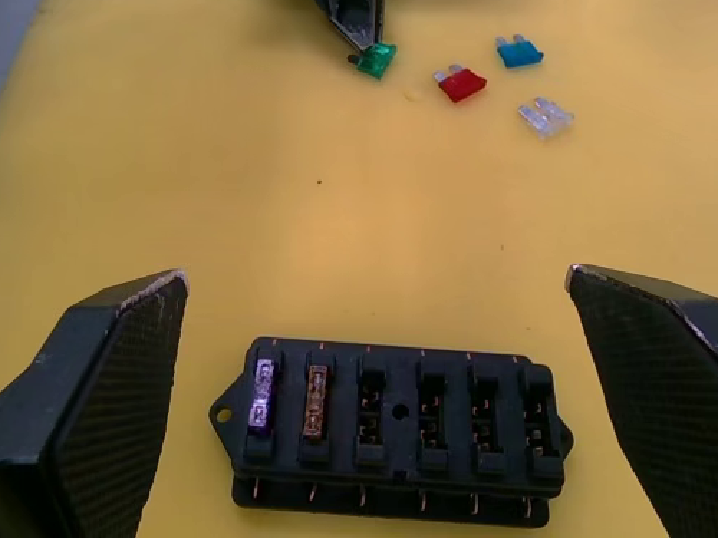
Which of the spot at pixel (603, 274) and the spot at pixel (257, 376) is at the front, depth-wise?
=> spot at pixel (603, 274)
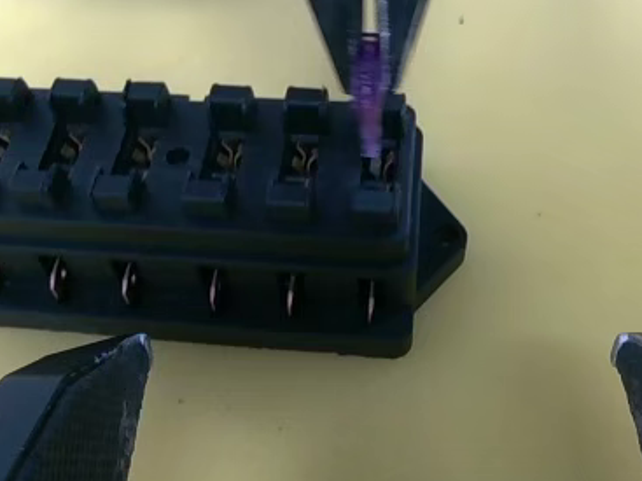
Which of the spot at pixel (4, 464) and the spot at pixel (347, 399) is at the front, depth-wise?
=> spot at pixel (4, 464)
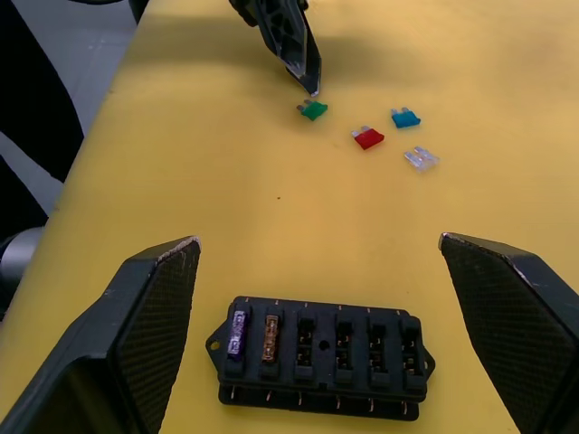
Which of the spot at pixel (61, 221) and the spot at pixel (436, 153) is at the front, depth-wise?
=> spot at pixel (61, 221)
